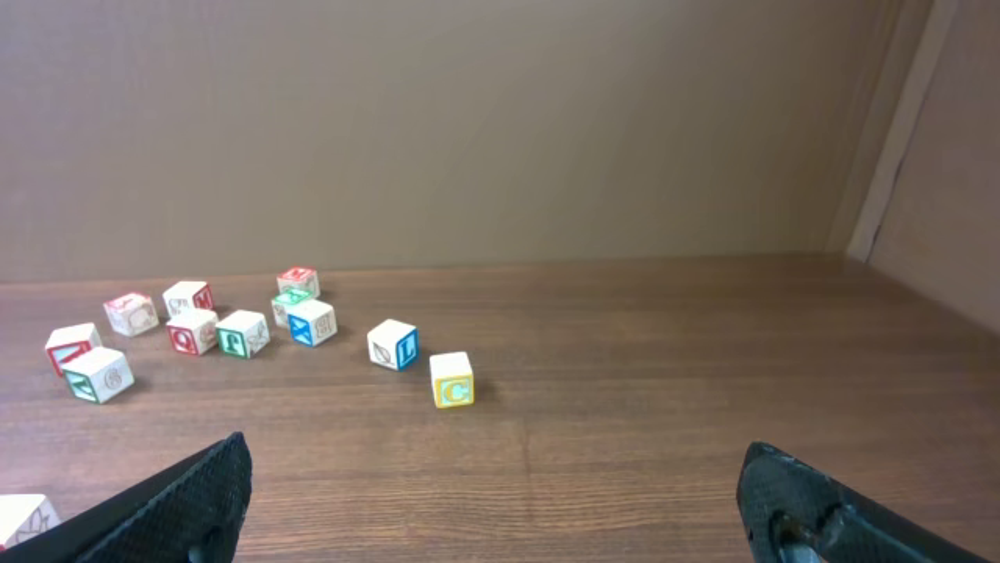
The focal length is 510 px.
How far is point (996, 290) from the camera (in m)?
0.505
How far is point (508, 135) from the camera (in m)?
0.574
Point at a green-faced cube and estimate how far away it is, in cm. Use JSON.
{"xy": [99, 374], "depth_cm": 38.8}
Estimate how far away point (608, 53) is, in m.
0.547
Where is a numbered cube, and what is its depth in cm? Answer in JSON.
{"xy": [394, 344], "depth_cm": 42.4}
